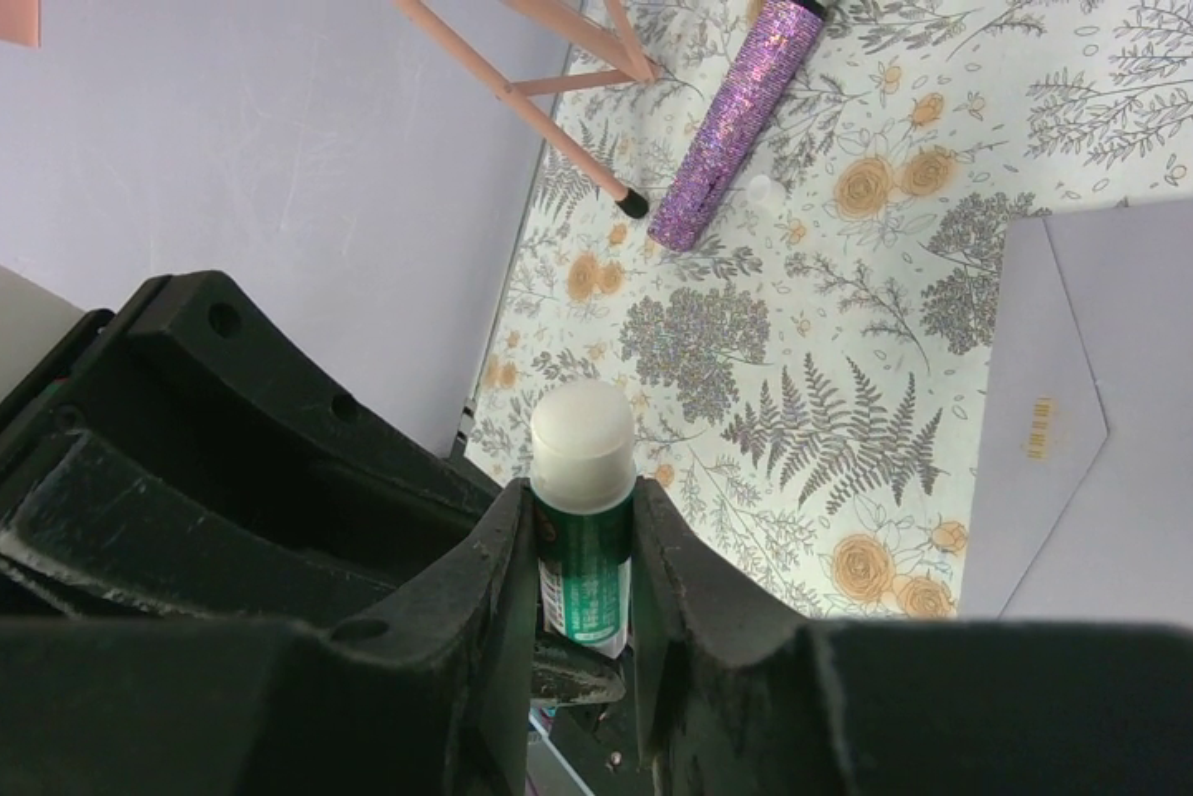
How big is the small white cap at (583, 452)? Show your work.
Real size ≈ 2.3 cm
Endpoints: (583, 380), (583, 513)
Size in the image = 513 − 380 = 133 px
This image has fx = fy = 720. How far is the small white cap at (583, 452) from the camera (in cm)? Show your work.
Distance from the camera = focal length × real size / size in the image = 720 × 2.3 / 133 = 12.5 cm
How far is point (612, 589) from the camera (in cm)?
14.4
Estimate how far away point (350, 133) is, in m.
0.708
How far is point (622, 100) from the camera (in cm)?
65.0
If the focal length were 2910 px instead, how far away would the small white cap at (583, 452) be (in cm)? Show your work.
Distance from the camera = focal length × real size / size in the image = 2910 × 2.3 / 133 = 50.3 cm
